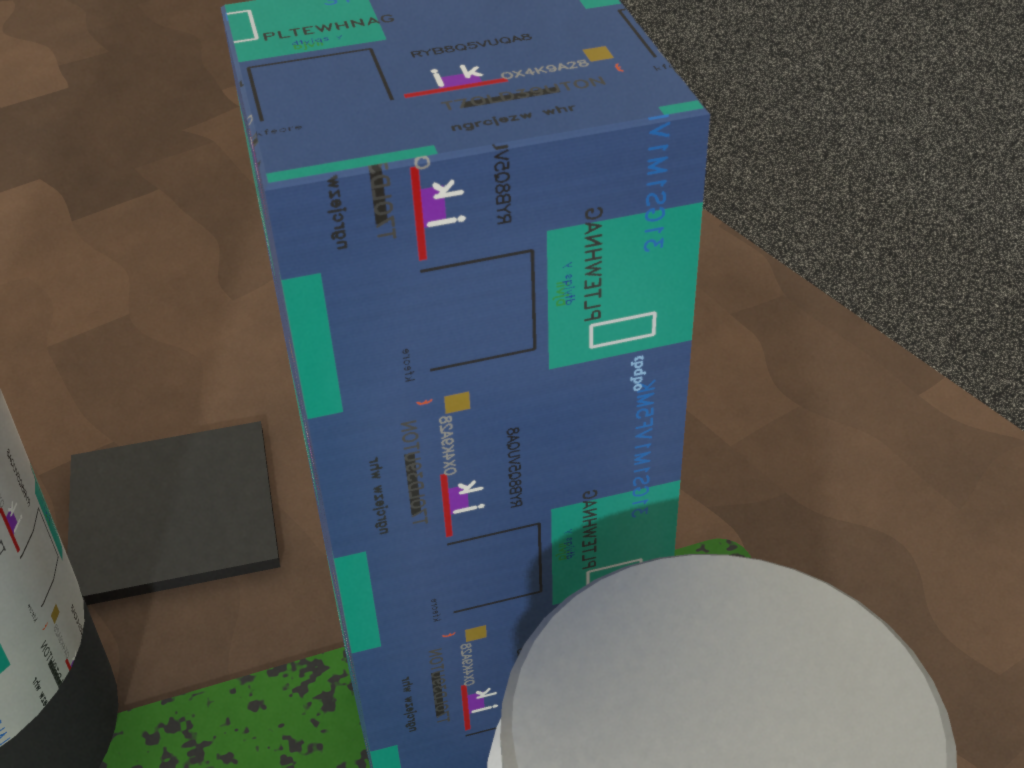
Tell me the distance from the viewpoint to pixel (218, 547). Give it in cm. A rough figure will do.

42

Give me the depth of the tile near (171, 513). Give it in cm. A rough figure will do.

43

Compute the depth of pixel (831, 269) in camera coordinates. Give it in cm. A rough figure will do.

180

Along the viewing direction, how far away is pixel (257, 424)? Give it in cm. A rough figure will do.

46

